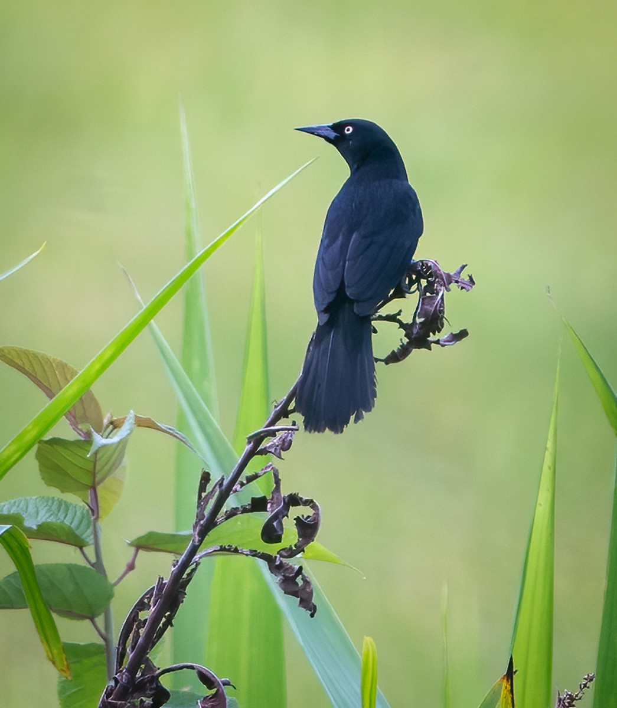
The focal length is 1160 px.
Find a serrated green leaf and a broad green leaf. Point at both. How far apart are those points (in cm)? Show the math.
Serrated green leaf: at (77, 464), depth ≈ 70.0 cm
Broad green leaf: at (205, 389), depth ≈ 92.8 cm
Difference across the image ≈ 6.9 cm
Depth difference = 92.8 - 70.0 = 22.8 cm
Distance = √(difference across the image² + depth difference²) = √(6.9² + 22.8²) = 23.8 cm
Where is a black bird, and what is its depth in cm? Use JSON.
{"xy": [355, 273], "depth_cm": 80.2}
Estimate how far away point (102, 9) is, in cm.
99.1
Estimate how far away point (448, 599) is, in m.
0.955
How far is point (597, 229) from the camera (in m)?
1.023
